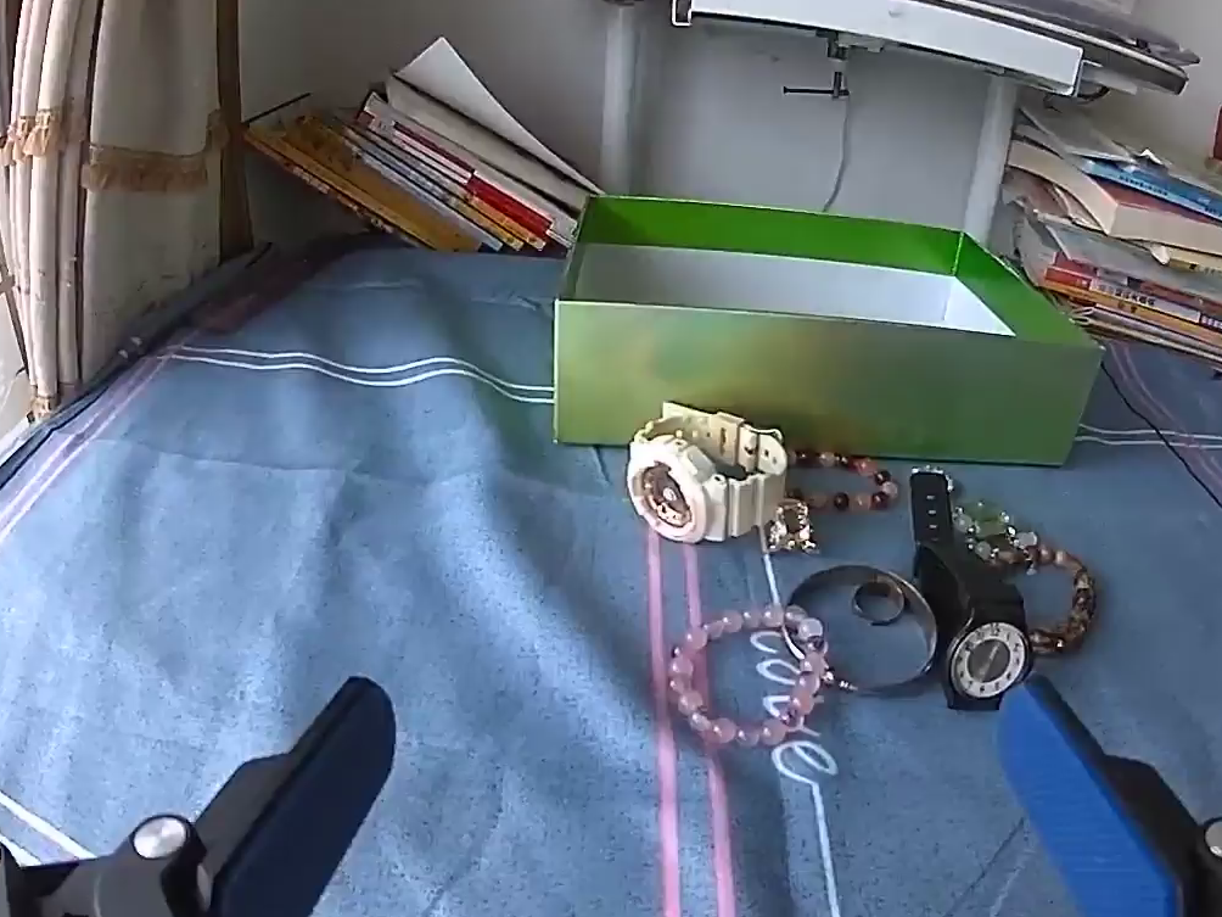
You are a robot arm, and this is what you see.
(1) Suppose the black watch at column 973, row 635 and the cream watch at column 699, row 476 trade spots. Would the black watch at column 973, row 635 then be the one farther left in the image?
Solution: yes
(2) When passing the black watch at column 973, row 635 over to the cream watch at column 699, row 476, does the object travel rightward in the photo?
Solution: no
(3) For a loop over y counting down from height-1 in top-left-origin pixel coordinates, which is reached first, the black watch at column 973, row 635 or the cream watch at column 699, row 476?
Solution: the black watch
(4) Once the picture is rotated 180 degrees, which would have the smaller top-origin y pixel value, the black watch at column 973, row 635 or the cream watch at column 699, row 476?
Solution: the black watch
